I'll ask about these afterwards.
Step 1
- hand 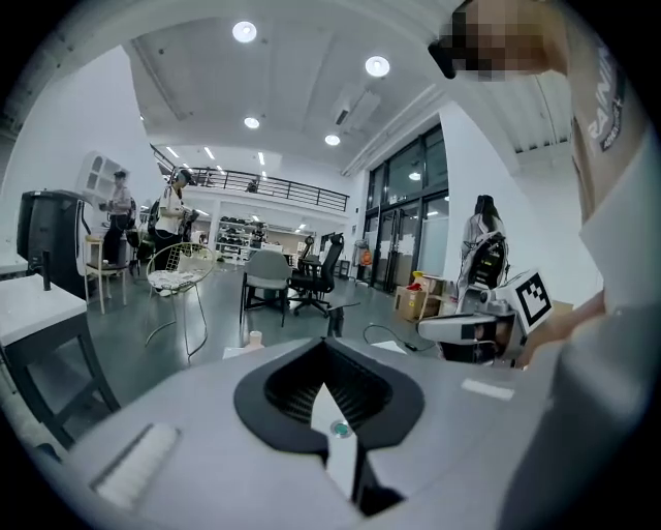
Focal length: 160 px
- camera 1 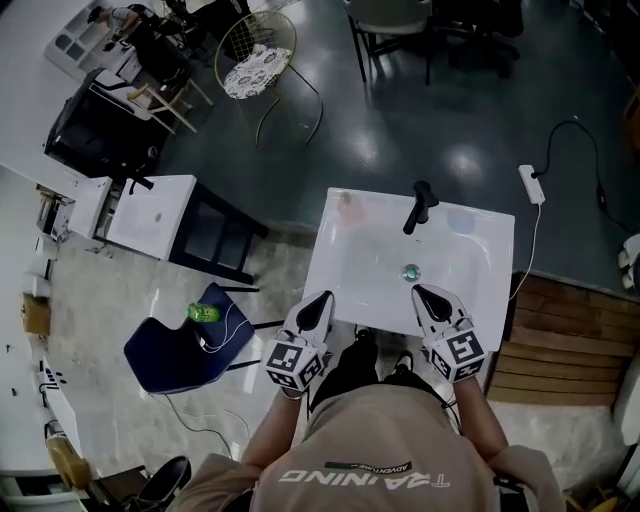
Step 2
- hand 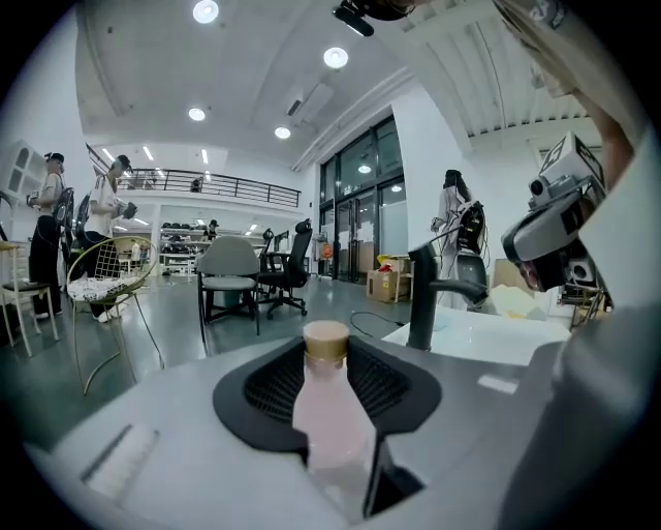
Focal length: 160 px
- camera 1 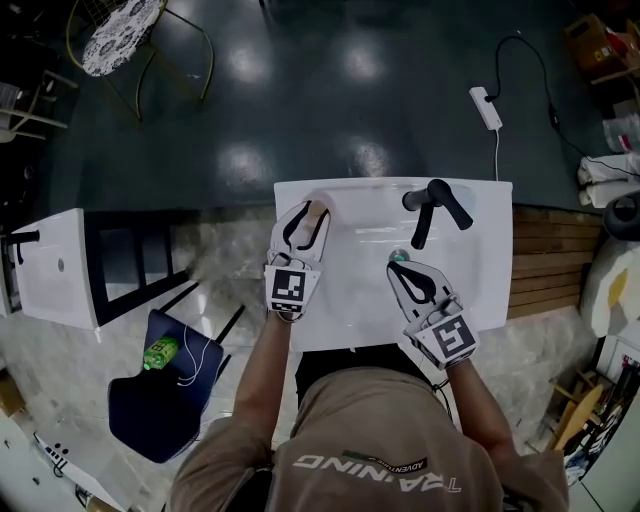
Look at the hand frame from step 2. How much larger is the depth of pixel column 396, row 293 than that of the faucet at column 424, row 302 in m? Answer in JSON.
{"value_m": 2.17}
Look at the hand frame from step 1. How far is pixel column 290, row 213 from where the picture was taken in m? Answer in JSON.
{"value_m": 5.79}
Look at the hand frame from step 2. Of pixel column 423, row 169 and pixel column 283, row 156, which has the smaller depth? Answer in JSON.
{"value": "pixel column 423, row 169"}
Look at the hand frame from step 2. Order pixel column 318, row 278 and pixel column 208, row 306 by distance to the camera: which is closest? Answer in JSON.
{"value": "pixel column 208, row 306"}
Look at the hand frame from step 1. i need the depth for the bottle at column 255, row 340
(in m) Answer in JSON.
{"value_m": 0.34}
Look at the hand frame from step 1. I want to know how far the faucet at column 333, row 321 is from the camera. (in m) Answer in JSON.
{"value_m": 0.41}
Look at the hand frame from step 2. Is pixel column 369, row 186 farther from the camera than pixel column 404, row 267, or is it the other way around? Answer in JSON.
{"value": "pixel column 369, row 186"}
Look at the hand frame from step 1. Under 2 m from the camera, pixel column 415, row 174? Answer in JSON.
{"value": false}
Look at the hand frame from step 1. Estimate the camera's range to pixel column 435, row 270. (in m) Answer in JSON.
{"value_m": 3.00}
